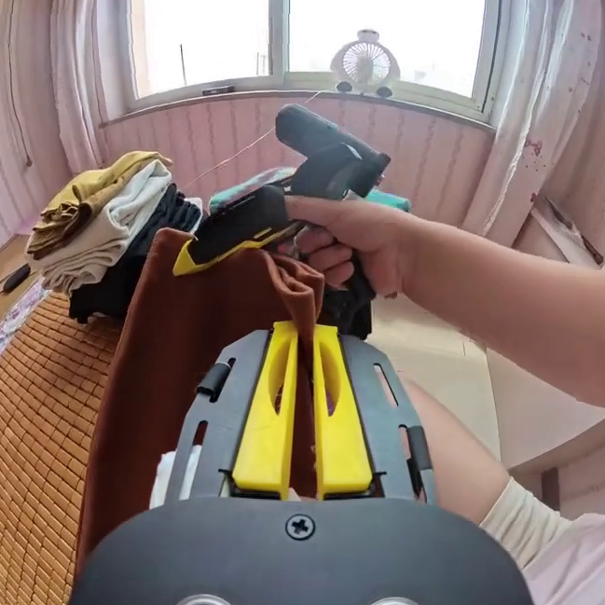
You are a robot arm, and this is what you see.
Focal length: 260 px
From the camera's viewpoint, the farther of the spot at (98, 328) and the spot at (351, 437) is the spot at (98, 328).
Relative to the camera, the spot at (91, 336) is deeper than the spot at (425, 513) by 506 mm.
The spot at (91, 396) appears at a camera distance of 437 mm.
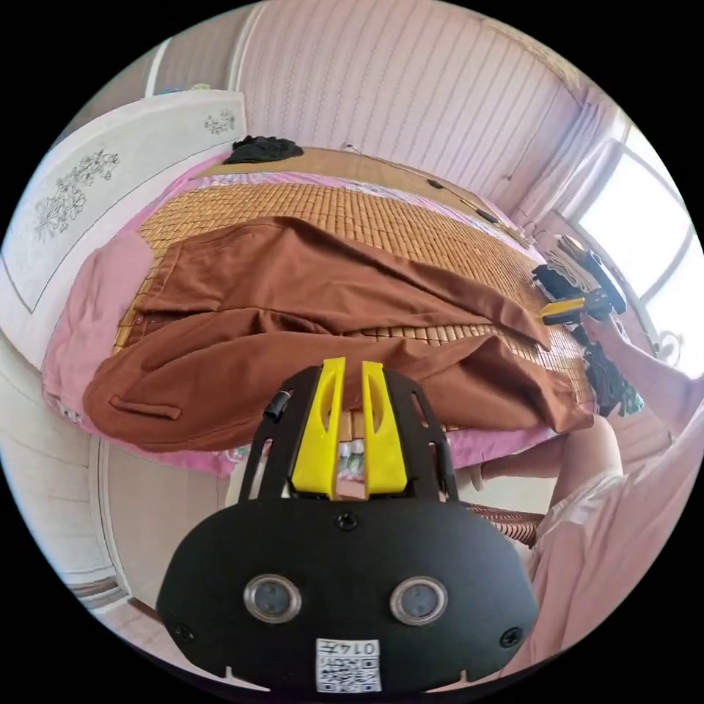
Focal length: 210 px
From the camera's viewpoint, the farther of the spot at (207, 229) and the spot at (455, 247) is the spot at (455, 247).
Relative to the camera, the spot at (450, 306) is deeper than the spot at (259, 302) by 130 mm.
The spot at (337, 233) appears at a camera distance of 485 mm.
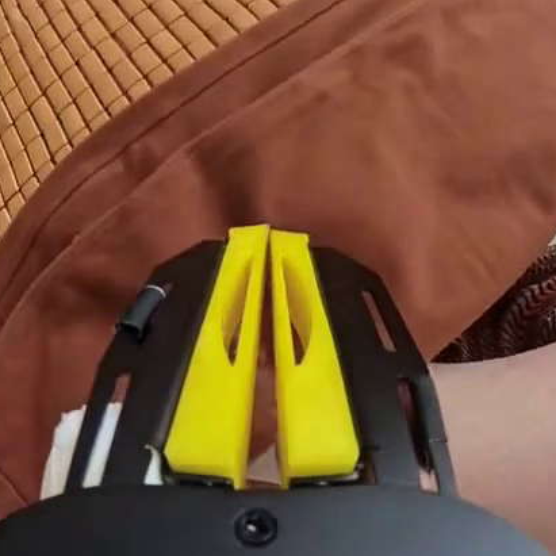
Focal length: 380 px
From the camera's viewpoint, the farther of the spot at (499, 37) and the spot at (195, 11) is the spot at (195, 11).
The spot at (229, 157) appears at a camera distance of 302 mm.
